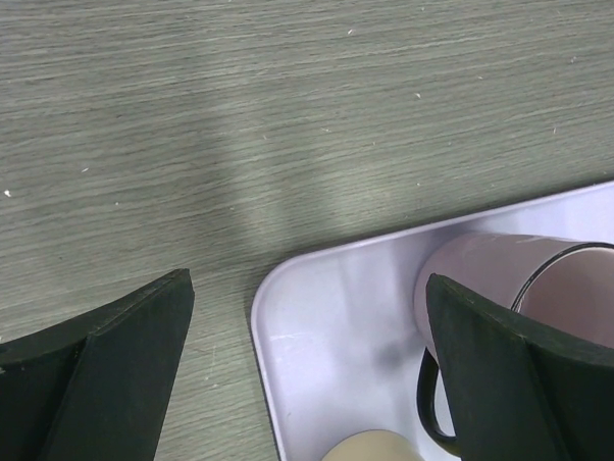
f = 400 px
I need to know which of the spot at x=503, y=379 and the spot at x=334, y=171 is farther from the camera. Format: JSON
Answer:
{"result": "spot at x=334, y=171"}
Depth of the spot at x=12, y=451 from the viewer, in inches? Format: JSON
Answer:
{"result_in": 2.5}
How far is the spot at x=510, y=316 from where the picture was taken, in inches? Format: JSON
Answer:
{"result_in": 3.8}
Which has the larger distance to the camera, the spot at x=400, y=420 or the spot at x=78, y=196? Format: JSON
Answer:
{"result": "spot at x=400, y=420"}
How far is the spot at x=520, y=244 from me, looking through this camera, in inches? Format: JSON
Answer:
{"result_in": 7.4}
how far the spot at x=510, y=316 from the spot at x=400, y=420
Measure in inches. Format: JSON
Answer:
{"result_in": 7.3}
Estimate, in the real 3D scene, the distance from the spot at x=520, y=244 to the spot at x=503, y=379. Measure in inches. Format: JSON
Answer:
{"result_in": 4.7}
